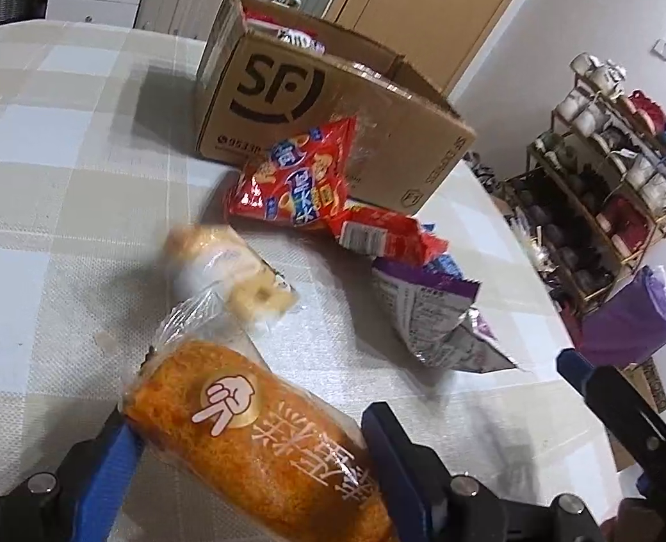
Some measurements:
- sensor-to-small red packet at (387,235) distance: 263mm
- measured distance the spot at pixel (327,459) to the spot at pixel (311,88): 257mm
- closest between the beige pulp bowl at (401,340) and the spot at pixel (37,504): not found
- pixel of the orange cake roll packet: (266,453)
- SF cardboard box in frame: yes
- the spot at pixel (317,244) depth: 281mm
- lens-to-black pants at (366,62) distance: black pants not visible
